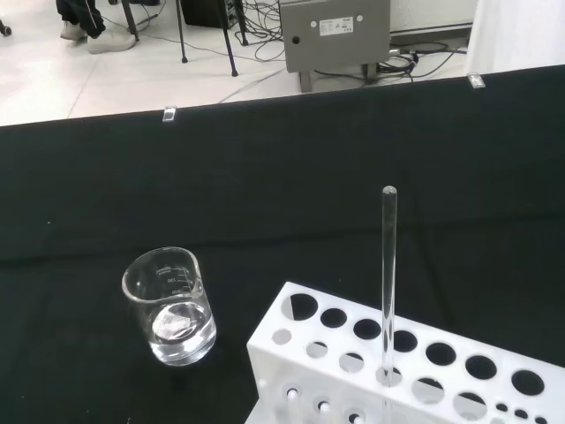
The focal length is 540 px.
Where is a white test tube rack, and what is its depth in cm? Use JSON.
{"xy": [402, 358], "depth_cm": 39.9}
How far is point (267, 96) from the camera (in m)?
2.407
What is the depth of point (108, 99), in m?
2.545
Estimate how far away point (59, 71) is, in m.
2.838
